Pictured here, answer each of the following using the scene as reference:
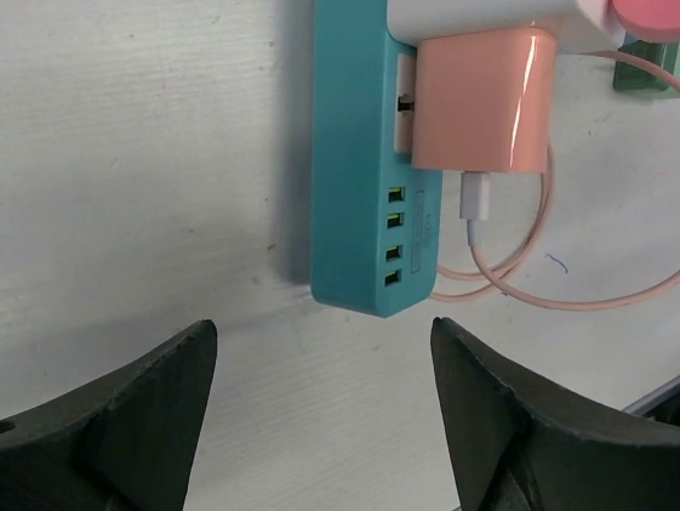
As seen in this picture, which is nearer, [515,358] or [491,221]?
[491,221]

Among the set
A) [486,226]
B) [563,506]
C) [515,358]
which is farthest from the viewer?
[515,358]

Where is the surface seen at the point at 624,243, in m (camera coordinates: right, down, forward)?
(0.189, -0.008, 0.306)

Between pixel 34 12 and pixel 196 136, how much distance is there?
0.061 metres

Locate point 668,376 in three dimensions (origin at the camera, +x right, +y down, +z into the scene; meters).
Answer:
(0.262, 0.097, 0.368)

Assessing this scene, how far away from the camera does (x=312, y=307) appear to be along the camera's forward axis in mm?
213

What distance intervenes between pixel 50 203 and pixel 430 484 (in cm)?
23.9

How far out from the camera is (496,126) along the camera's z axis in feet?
0.475

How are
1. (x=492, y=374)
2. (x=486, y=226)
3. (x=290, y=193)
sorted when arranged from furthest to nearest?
(x=486, y=226) > (x=290, y=193) > (x=492, y=374)

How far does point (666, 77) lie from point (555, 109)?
2.08 inches

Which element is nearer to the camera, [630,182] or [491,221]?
[491,221]

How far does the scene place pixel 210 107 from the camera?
17.7cm

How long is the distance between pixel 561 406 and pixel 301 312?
5.56 inches

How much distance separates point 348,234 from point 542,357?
0.615ft

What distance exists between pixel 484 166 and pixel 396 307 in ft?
0.203

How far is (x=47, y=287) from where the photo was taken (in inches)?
6.53

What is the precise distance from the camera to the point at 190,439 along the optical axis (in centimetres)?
12.3

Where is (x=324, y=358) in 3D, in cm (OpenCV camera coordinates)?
(-0.7, 4.8, 22.2)

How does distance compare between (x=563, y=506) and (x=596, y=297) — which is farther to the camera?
(x=596, y=297)

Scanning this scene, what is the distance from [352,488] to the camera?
0.807 ft

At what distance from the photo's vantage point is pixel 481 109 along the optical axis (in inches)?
5.72

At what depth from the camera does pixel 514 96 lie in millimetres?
141

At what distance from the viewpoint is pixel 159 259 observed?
18.0 cm
